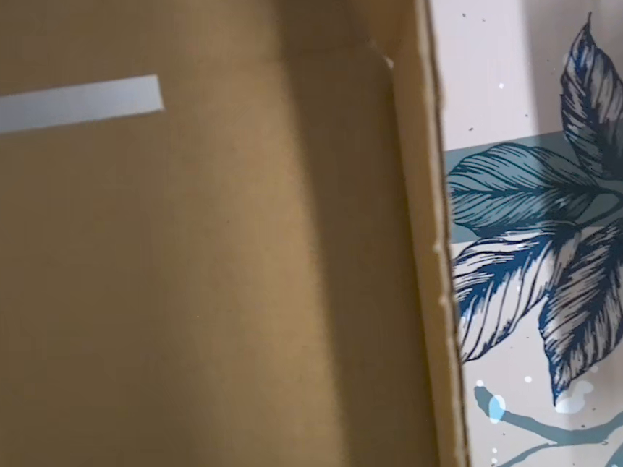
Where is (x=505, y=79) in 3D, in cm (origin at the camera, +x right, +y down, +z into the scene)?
(17.2, -13.0, 42.0)

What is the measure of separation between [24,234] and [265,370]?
61 millimetres

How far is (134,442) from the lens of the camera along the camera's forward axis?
131 mm

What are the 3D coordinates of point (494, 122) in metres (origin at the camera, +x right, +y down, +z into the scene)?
(0.166, -0.097, 0.430)

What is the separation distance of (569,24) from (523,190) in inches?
5.42

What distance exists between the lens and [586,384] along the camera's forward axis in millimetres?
419

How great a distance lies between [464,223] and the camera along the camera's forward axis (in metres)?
0.456

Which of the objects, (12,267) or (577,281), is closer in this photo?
(12,267)

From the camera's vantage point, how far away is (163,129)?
0.124 m

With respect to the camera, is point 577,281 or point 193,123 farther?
point 577,281

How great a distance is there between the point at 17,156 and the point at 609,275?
16.78 inches

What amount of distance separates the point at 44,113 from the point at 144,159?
22mm

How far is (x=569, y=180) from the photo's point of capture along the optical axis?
0.404 metres

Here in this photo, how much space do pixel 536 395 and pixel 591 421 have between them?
0.197 feet

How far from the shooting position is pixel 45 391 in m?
0.138

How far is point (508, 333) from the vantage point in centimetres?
45.1

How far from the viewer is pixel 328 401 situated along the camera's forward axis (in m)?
0.118

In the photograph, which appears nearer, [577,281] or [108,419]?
[108,419]

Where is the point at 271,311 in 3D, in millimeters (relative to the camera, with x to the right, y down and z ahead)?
(-8, 18, 122)

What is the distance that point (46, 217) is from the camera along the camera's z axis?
0.134 meters
